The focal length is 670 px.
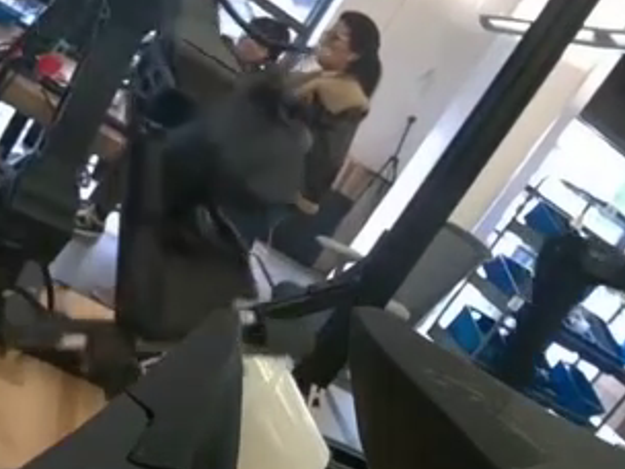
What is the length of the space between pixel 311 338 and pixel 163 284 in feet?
1.278

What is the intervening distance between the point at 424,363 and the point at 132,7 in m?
0.599

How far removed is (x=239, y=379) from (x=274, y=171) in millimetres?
311

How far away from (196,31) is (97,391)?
0.400 m

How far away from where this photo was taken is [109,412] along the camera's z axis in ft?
0.219

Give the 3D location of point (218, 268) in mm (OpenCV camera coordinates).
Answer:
(-59, 21, 411)

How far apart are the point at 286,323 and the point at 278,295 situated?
3.2 cm

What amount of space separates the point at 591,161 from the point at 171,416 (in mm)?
5175

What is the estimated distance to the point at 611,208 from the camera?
4.915 metres

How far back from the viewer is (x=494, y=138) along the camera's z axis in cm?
70.2

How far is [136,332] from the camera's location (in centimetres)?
39.6

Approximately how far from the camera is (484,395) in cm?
7.7

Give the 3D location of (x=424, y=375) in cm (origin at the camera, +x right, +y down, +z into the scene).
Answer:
(1.3, 1.7, 8.2)

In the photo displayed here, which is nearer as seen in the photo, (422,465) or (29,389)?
(422,465)

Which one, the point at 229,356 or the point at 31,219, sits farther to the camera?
the point at 31,219

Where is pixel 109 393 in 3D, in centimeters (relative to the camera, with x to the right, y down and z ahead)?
(-21.3, 16.8, 68.5)

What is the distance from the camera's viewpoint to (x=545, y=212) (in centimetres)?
476.0

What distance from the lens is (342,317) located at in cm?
74.2

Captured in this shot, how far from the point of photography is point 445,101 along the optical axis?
4.806 m

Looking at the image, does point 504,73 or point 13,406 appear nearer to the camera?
point 13,406

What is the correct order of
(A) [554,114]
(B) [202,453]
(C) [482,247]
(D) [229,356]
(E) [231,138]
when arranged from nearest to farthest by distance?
1. (B) [202,453]
2. (D) [229,356]
3. (E) [231,138]
4. (C) [482,247]
5. (A) [554,114]

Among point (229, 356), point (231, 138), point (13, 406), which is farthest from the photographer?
point (13, 406)

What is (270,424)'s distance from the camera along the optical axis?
56.4cm
